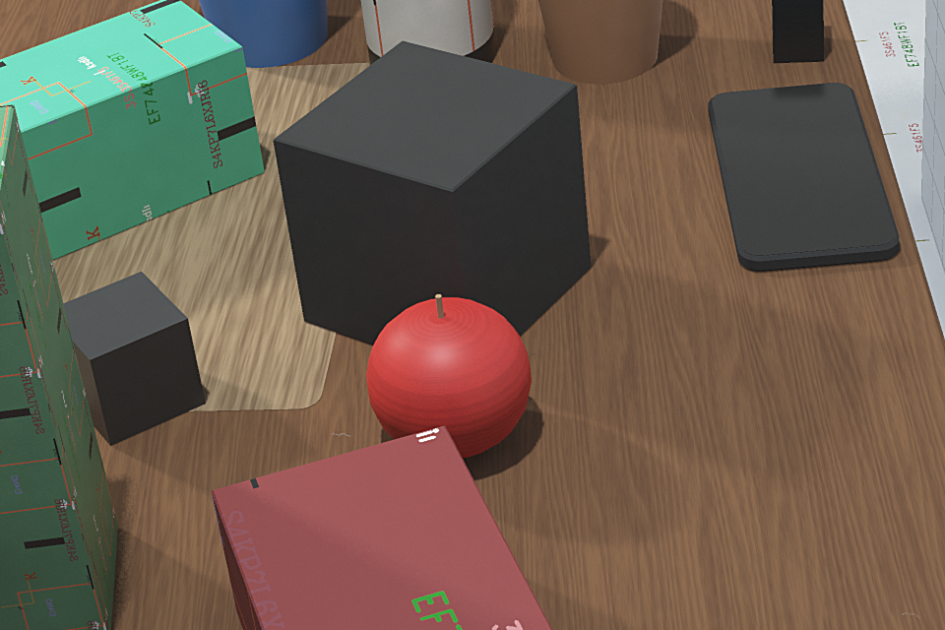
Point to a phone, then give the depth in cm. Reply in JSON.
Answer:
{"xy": [800, 178], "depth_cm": 105.0}

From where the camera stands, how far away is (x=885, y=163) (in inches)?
42.06

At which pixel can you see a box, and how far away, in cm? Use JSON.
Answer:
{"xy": [435, 192], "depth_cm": 91.1}

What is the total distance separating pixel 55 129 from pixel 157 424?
0.543 ft

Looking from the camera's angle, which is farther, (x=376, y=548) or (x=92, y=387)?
(x=92, y=387)

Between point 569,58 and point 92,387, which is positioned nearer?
point 92,387

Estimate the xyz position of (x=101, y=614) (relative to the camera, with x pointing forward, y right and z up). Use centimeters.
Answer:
(83.9, -13.9, -11.2)

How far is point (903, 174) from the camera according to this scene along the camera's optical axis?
2.299m

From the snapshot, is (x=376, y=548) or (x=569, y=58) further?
(x=569, y=58)

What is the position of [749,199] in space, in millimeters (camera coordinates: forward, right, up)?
(1040, 128, 54)

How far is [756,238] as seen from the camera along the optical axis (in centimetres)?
101.3

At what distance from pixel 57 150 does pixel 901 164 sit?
142.4 centimetres

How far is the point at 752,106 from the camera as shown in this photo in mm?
1107

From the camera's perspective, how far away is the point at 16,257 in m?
0.757

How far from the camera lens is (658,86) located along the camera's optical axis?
1.148 m

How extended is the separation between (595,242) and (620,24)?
0.148 meters

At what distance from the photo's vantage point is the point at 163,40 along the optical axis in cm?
108.5

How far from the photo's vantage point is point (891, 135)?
2.363 metres

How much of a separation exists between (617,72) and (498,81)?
0.191 meters
